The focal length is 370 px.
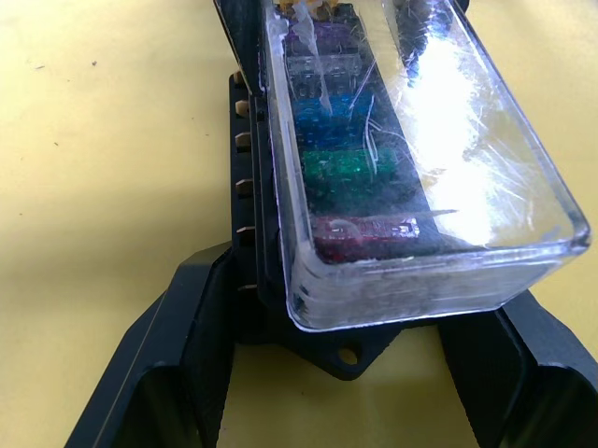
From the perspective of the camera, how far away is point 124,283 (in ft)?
0.315

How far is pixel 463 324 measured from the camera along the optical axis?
7.5cm

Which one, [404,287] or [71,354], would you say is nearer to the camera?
[404,287]

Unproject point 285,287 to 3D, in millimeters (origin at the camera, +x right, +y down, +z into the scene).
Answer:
(-2, 12, 67)

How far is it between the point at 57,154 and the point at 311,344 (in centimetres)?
10.5

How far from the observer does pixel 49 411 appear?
8.1cm

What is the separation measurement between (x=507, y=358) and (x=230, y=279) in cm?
5.3

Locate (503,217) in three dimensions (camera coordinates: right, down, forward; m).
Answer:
(0.031, -0.001, 0.056)

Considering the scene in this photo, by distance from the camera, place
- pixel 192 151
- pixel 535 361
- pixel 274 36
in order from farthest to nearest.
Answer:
pixel 192 151 → pixel 274 36 → pixel 535 361

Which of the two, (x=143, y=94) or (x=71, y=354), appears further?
(x=143, y=94)

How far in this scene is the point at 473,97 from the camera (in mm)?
69

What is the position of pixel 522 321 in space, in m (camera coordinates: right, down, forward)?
(0.038, 0.017, 0.062)

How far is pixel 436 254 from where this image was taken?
0.054 meters

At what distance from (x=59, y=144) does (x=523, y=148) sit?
13.4 cm

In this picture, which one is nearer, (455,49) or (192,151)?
(455,49)

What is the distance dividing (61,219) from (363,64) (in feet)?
0.308

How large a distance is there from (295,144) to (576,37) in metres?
0.171

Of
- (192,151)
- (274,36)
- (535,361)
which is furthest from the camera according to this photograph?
(192,151)

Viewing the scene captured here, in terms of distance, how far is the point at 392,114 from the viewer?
70mm

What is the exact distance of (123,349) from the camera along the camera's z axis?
0.197 ft

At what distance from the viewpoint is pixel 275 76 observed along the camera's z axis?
7.4 cm

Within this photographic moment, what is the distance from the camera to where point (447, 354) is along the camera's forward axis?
8.4 centimetres

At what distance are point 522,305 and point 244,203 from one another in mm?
62
